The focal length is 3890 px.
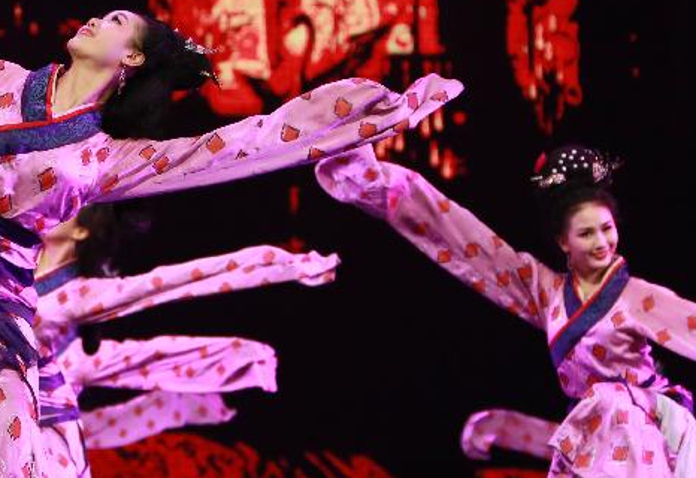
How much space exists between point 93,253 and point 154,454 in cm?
164

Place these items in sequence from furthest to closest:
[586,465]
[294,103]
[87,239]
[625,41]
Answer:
[625,41] > [87,239] > [586,465] > [294,103]

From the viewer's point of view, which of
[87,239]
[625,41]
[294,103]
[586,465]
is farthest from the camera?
[625,41]

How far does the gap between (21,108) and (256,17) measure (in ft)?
17.9

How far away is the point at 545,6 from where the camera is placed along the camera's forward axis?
1204cm

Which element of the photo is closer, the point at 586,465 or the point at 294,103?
the point at 294,103

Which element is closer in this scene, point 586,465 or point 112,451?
point 586,465

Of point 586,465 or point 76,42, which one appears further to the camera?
point 586,465

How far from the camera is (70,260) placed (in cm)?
1014

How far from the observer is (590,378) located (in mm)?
8554

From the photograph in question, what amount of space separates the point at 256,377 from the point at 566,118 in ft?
6.65

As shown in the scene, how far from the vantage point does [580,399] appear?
28.1 ft

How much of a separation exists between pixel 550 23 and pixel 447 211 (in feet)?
12.0

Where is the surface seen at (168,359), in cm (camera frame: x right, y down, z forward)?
(-49, 33, 1058)

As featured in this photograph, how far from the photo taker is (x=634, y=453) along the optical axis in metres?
8.22

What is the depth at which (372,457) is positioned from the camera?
11.7m

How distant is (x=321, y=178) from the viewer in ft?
26.6

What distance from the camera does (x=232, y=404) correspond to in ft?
38.9

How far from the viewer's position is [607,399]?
8359 millimetres

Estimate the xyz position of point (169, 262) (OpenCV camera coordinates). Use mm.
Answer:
(-542, 70, 11818)

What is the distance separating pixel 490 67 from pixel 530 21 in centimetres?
20

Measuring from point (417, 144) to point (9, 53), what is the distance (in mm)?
1276

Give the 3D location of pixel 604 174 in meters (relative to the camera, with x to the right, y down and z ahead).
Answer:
(0.57, -0.14, 8.67)
